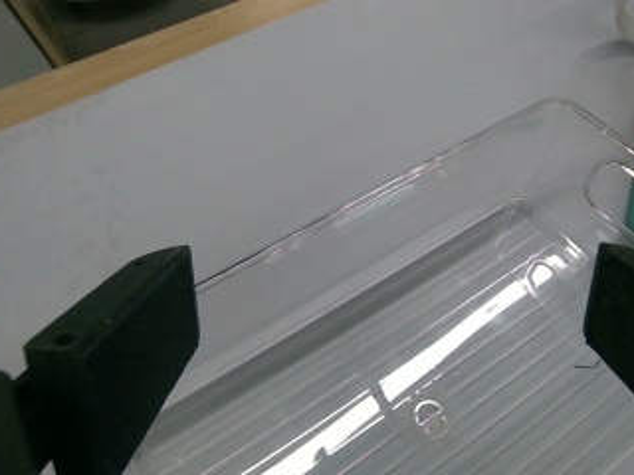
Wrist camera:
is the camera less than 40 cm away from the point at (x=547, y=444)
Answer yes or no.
yes
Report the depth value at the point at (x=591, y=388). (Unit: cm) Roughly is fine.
19 cm or so.
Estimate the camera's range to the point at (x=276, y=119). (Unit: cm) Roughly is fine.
Maybe 32 cm.
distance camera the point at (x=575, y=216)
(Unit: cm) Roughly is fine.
It's about 25 cm away.
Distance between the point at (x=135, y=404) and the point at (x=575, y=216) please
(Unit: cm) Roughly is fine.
26 cm or so.
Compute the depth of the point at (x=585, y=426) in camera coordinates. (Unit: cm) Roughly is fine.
19 cm from the camera.
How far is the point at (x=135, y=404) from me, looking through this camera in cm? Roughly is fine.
Approximately 7 cm.
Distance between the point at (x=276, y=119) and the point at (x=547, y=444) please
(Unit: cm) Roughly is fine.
It comes to 26 cm.
